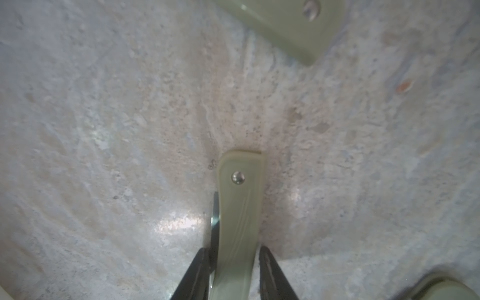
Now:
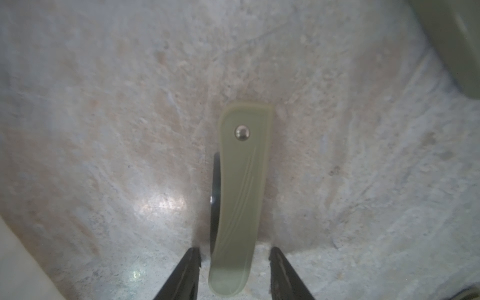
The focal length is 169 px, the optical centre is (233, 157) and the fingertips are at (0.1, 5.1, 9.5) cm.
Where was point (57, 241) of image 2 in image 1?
[9, 263]
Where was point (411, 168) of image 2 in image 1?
[290, 147]
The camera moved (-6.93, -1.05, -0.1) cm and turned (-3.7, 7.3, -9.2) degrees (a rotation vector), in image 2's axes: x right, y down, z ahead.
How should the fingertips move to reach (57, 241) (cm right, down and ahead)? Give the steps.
Same point in image 1: (9, 263)
Lens distortion: small
Without the rotation = (9, 263) rotated by (3.7, -7.3, 9.2) degrees = (-70, 224)
Parallax in x = -70 − 57 = -127 px
Pixels from centre = -70 − 233 = -303 px
Depth = (focal length × move right − pixels from centre × move ahead) ÷ parallax = (169 × (-6.93) − (-303) × (-0.1)) ÷ (-127) = (-1171.17 − 30.3) ÷ (-127) = -1201.47 ÷ (-127) = 9.5 cm
Right of the camera ≈ -10.0 cm
Down from the camera ≈ 4.4 cm
From the fingertips = (right, down, depth) − fingertips = (-10.0, 4.4, 9.5) − (0.1, 5.1, 9.5) = (-10.1, -0.7, 0.0) cm
Between the fingers? no
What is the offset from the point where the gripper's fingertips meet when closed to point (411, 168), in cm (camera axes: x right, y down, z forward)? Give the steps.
Same point in image 1: (290, 147)
Lens distortion: small
Without the rotation = (290, 147) rotated by (3.7, -7.3, 9.2) degrees = (269, 144)
Parallax in x = 269 − 411 = -142 px
Pixels from centre = 269 − 233 = 36 px
Depth = (focal length × move right − pixels from centre × move ahead) ÷ parallax = (169 × (-6.93) − 36 × (-0.1)) ÷ (-142) = (-1171.17 − (-3.6)) ÷ (-142) = -1167.57 ÷ (-142) = 8.2 cm
Right of the camera = (x − centre x) × depth ÷ focal length = (411 − 233) × 8.2 ÷ 169 = 8.6 cm
Down from the camera = (y − centre y) × depth ÷ focal length = (168 − 157) × 8.2 ÷ 169 = 0.5 cm
From the fingertips = (right, down, depth) − fingertips = (8.6, 0.5, 8.2) − (0.1, 5.1, 9.5) = (8.5, -4.6, -1.3) cm
Between the fingers? no
